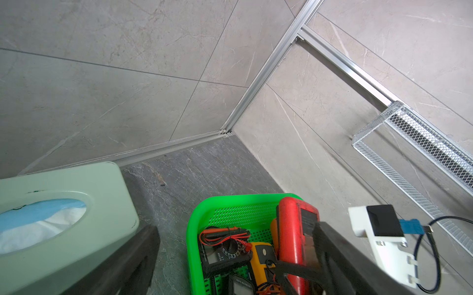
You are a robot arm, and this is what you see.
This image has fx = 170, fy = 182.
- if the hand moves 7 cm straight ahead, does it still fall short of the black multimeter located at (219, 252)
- Yes
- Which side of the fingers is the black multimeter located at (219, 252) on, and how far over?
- 1.2 in left
